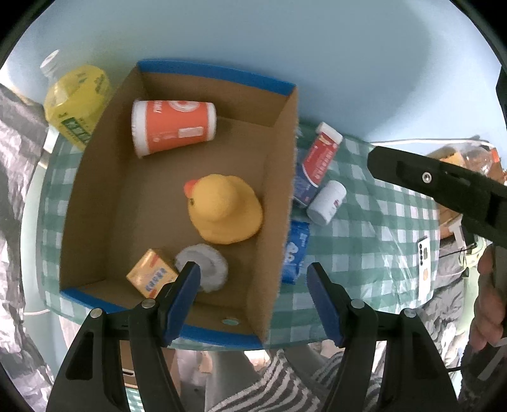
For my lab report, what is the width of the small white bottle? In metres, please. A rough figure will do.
0.04 m
